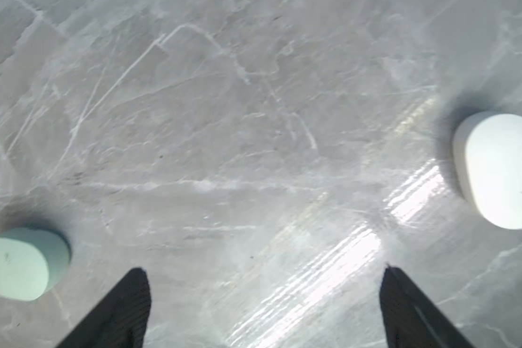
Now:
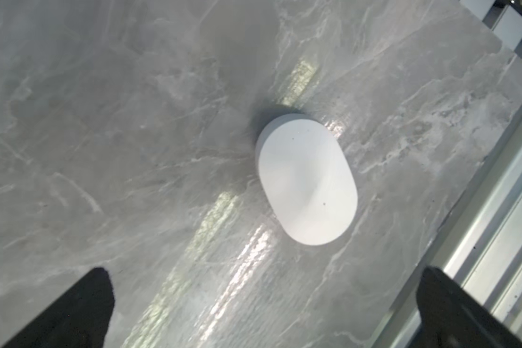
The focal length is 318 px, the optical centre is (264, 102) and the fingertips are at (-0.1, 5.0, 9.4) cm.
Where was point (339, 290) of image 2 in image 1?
[501, 286]
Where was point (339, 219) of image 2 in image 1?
out of view
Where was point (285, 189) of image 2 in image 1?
[488, 169]
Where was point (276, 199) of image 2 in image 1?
[476, 176]
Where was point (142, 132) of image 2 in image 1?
[362, 97]
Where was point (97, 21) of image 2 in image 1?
[351, 8]
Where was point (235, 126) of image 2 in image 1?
[438, 112]
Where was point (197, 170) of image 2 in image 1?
[397, 139]
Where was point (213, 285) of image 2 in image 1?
[386, 238]
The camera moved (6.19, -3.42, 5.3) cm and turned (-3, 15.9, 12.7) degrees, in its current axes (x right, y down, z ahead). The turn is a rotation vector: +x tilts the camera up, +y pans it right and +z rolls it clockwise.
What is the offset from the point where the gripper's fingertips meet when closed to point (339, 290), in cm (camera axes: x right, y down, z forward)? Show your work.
In image 1: (501, 286)
Lens distortion: small
Without the rotation = (501, 286) rotated by (3, -15.9, -12.7) degrees = (407, 201)
Parallax in y = 201 - 290 = -89 px
Pixels from centre = 201 - 102 = 99 px
Depth = (focal length × move down - pixels from centre × move ahead) / parallax = (318 × (-3.42) - 99 × 5.3) / (-89) = (-1087.56 - 524.7) / (-89) = -1612.26 / (-89) = 18.1 cm
Right of the camera ≈ 4.3 cm
Down from the camera ≈ 10.0 cm
From the fingertips = (right, down, depth) - fingertips = (4.3, 10.0, 18.1) - (-0.1, 5.0, 9.4) = (4.4, 5.0, 8.7) cm
Is that point where the fingertips would close? no
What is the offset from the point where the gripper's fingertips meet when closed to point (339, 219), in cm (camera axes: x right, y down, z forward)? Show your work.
In image 1: out of view, so can't triangulate
Depth by eye ≈ 15.1 cm
Right of the camera ≈ 3.6 cm
Down from the camera ≈ 5.2 cm
From the fingertips = (right, down, depth) - fingertips = (3.6, 5.2, 15.1) - (-0.1, 5.0, 9.4) = (3.7, 0.2, 5.7) cm
Is that point where the fingertips would close? no
